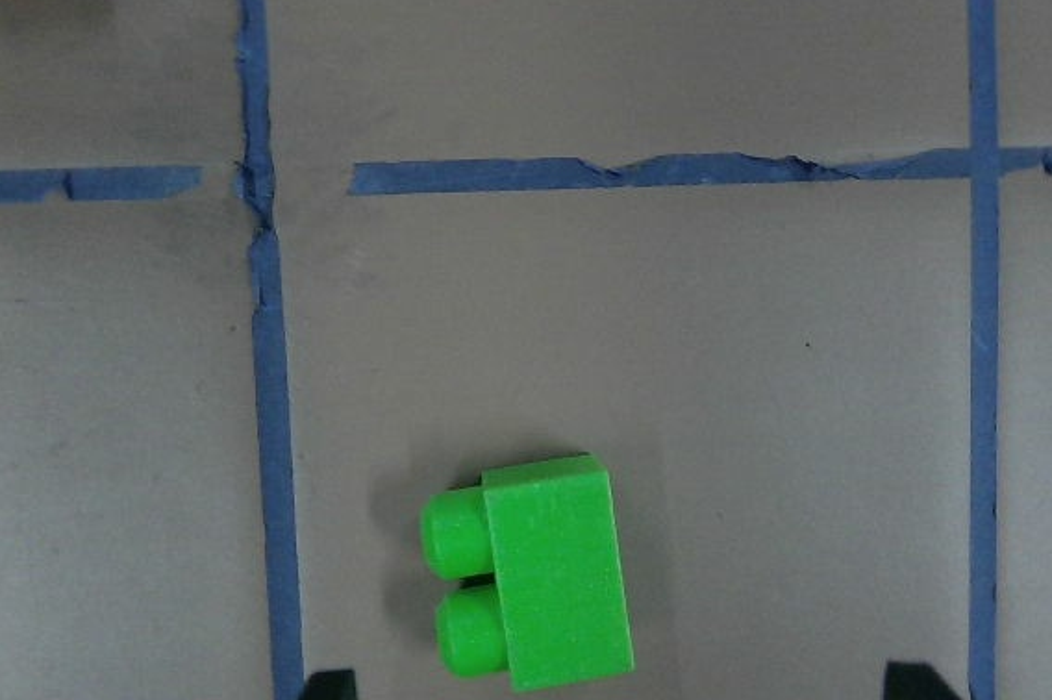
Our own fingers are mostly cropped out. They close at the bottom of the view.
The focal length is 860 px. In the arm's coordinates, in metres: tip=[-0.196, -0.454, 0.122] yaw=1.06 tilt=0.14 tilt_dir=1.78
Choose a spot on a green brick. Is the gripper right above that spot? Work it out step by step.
Green brick: pixel (534, 528)
Where the gripper would land: (560, 567)
Gap right in the image: about -0.007 m
Gap up in the image: about 0.011 m
Image right, in the arm's axes = (cos(yaw), sin(yaw)) = (cos(1.06), sin(1.06)) = (0.489, 0.872)
Image up, in the arm's axes = (-sin(yaw), cos(yaw)) = (-0.872, 0.489)
Move = gap right * image right + gap up * image up = -0.007 * (0.489, 0.872) + 0.011 * (-0.872, 0.489) = (-0.013, -0.001) m
Goal = tip + move = (-0.196, -0.454) + (-0.013, -0.001) = (-0.209, -0.455) m
Length of the move = sqrt((-0.013)^2 + (-0.001)^2) = 0.013 m
Lined up (within 0.02 m)? 0.013 < 0.02, so yes
